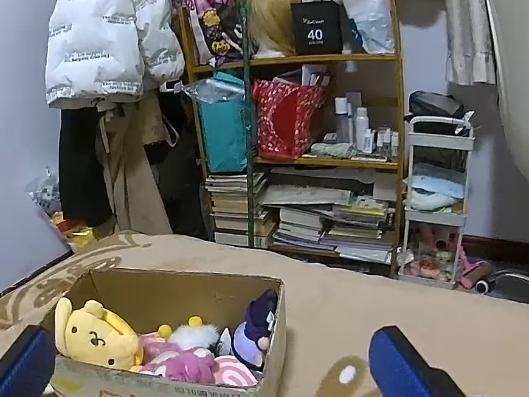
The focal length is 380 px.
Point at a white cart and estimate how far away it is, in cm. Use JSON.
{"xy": [438, 141], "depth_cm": 87.2}
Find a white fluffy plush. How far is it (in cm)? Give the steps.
Pixel: (188, 337)
Edge pixels: (168, 337), (219, 337)
Size in the image = 219 - 168 = 51 px
Physical size ≈ 5.8 cm
Depth = focal length · physical size / size in the image = 380 · 5.8 / 51 = 43.2 cm
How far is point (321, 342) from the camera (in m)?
0.439
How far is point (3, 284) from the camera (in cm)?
131.4
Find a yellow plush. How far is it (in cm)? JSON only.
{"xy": [90, 334], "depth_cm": 33.5}
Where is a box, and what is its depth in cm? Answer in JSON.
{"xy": [317, 21], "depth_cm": 96.4}
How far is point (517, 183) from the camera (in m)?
1.014
